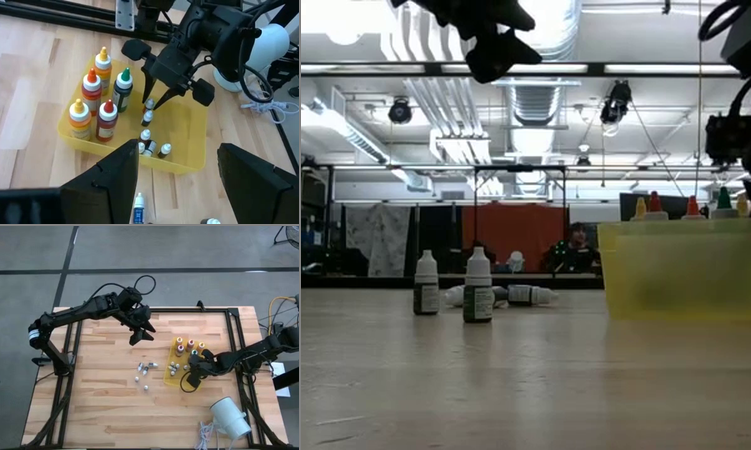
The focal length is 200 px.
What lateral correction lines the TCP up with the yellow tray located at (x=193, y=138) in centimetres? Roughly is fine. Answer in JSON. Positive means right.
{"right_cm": 6}
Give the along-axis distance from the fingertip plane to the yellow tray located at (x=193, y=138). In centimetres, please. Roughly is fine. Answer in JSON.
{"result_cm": 30}
